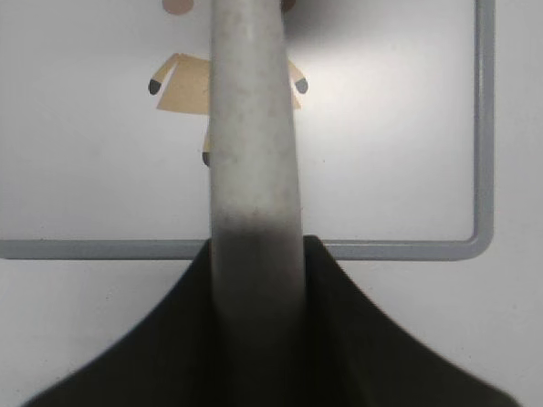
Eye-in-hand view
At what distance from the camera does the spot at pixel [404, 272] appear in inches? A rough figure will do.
8
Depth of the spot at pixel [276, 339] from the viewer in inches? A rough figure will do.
4
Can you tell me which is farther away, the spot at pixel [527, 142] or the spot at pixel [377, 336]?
spot at pixel [527, 142]
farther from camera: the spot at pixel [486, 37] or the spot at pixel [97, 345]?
spot at pixel [97, 345]
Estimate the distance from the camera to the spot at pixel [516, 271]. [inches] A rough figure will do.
8
